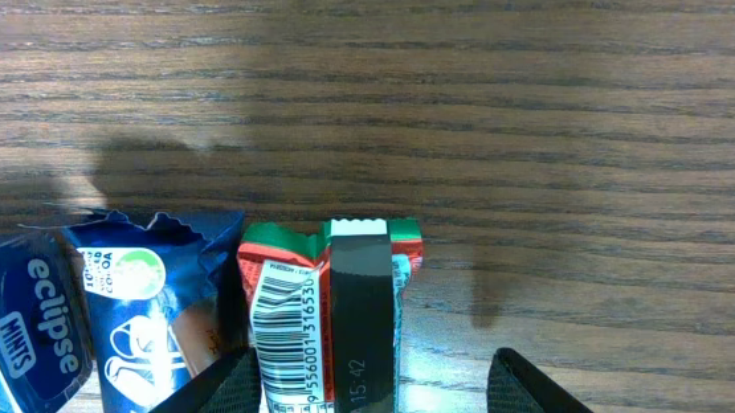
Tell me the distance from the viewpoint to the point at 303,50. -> About 3.7 inches
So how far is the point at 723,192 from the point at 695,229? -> About 0.4 inches
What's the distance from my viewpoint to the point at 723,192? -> About 3.9 inches
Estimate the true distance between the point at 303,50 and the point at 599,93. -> About 2.6 inches
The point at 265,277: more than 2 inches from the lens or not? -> Yes
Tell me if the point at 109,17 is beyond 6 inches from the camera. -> No
